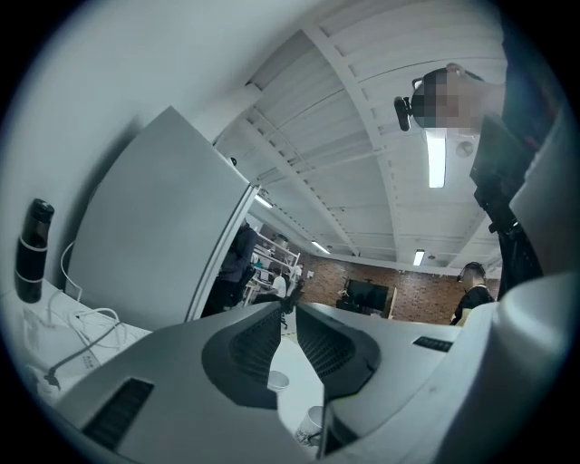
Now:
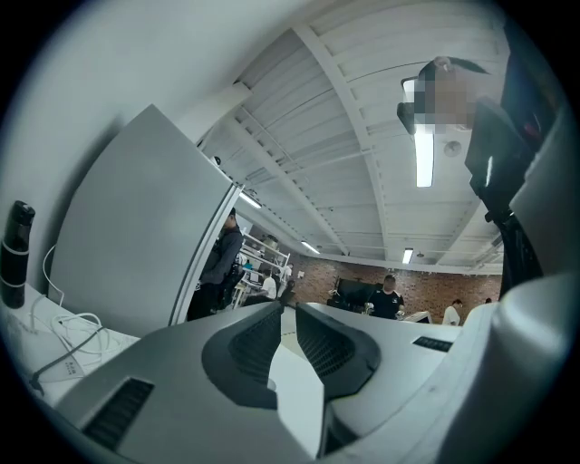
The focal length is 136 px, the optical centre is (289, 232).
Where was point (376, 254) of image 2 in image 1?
[387, 255]
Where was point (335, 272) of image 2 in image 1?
[345, 272]
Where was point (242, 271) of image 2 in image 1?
[253, 269]
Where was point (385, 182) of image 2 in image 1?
[397, 182]
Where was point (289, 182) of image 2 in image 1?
[300, 182]
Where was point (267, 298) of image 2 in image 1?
[277, 297]
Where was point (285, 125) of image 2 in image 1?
[296, 125]
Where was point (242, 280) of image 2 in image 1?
[252, 278]
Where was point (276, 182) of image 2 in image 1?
[288, 182]
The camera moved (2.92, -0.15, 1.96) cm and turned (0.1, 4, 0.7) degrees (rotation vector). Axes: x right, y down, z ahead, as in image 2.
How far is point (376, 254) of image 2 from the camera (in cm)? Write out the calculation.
In image 1: (387, 255)
Lens distortion: too large to triangulate
Depth ~ 417.2 cm
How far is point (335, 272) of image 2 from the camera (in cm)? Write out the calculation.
In image 1: (345, 272)
Lens distortion: small
Corrected for the turn = (345, 272) rotated by (-0.1, -4, -0.7) degrees = (335, 271)
Shift in y = 271 - 272 = -1 px, too small to triangulate
Depth ~ 455.1 cm
